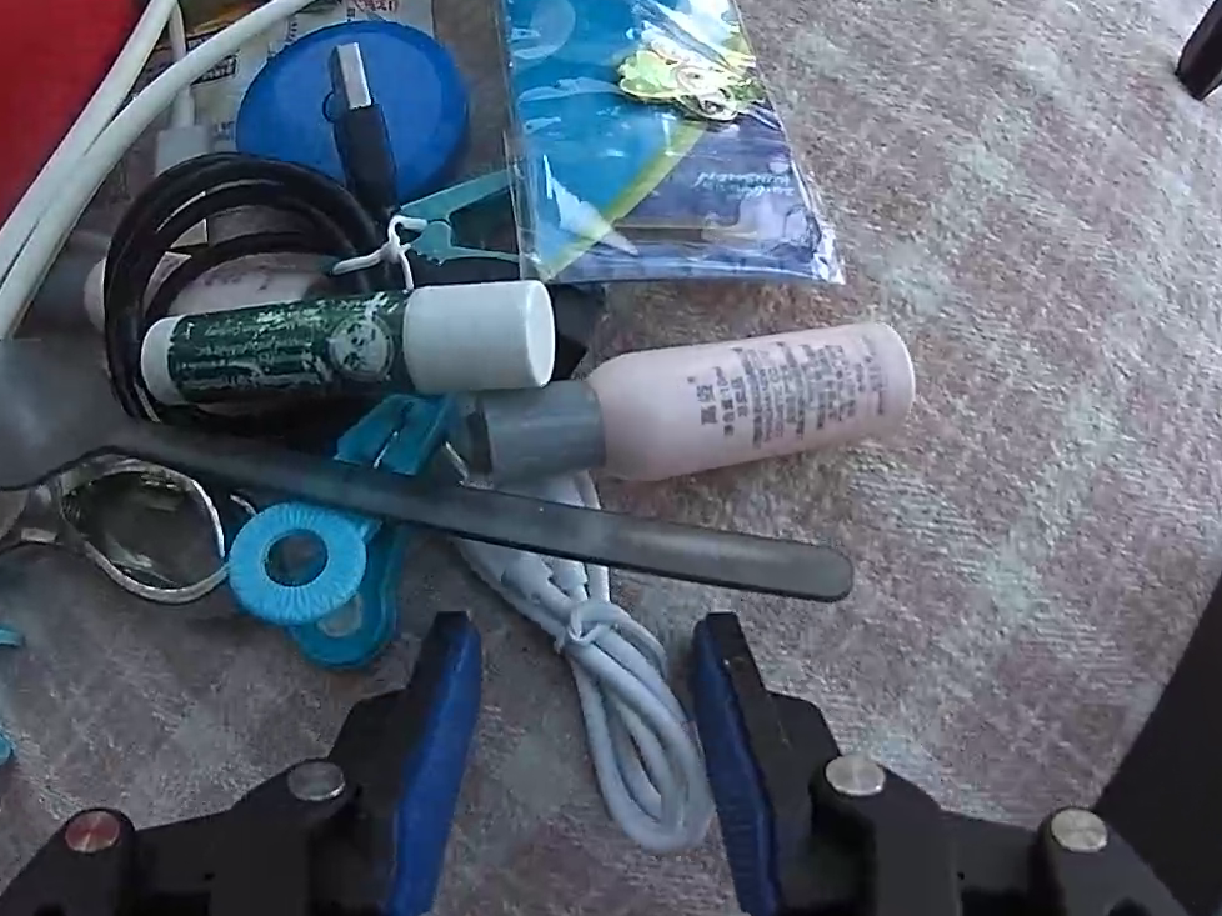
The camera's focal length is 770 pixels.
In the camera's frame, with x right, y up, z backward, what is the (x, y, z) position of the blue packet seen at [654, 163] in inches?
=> (0.5, 2.0, -5.3)
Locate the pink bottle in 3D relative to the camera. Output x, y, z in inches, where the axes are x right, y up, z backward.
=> (0.5, 0.1, -4.4)
